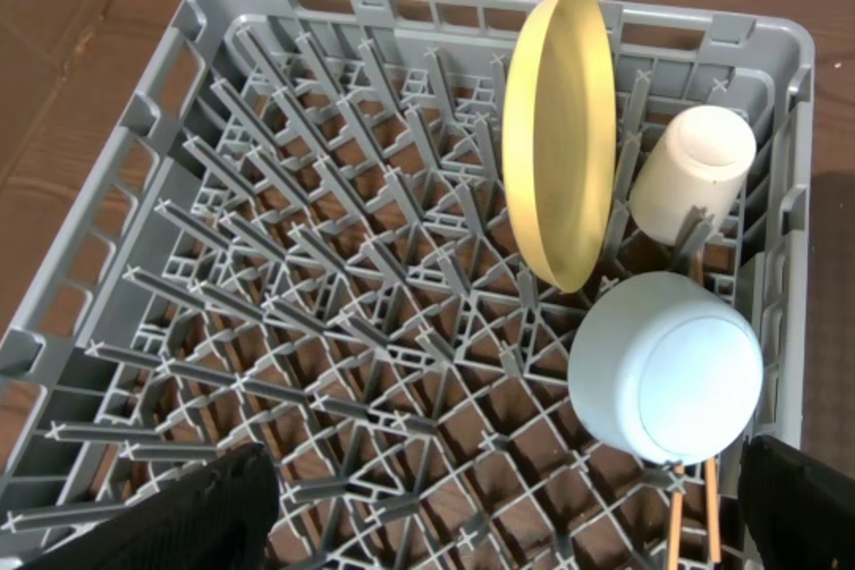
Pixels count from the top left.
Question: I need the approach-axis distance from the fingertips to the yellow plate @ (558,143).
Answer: 29.3 cm.

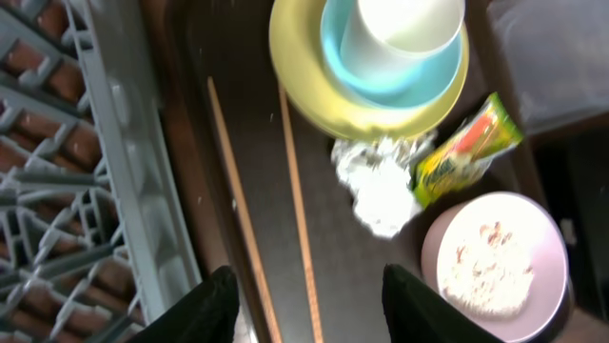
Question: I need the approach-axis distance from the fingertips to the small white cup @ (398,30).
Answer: 14.9 cm.

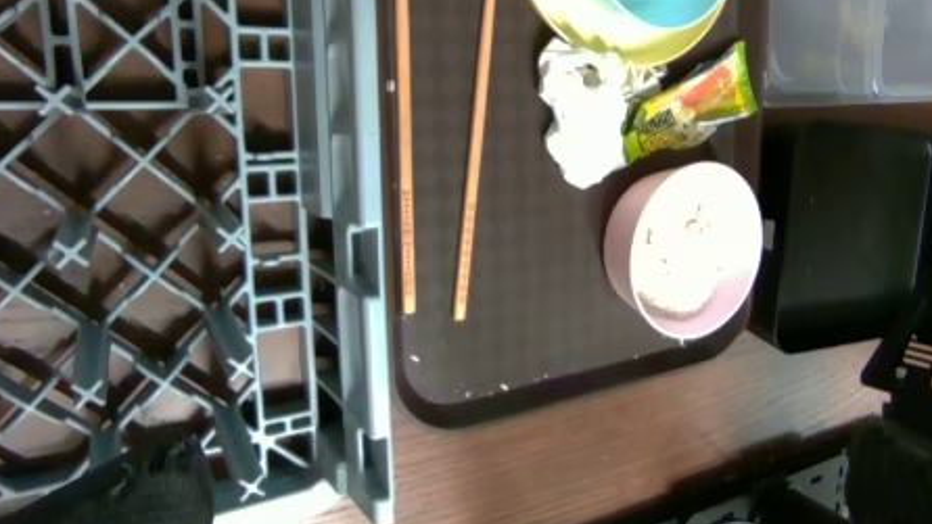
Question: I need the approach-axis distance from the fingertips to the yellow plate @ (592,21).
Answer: 36.0 cm.

